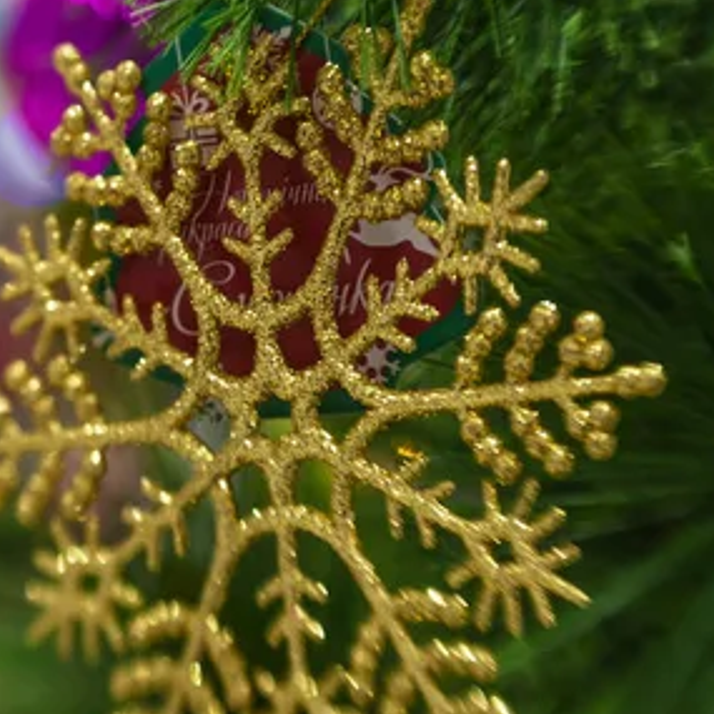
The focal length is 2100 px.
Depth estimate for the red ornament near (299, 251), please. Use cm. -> It's roughly 28.3 centimeters from the lens.
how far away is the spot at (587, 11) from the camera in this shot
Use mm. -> Close to 263 millimeters.
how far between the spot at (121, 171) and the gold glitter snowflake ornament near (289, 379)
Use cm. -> Close to 3.9 centimeters.
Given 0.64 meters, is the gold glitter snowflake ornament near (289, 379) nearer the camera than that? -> Yes.
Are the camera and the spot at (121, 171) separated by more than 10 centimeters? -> Yes.
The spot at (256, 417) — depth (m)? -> I'd estimate 0.285 meters.
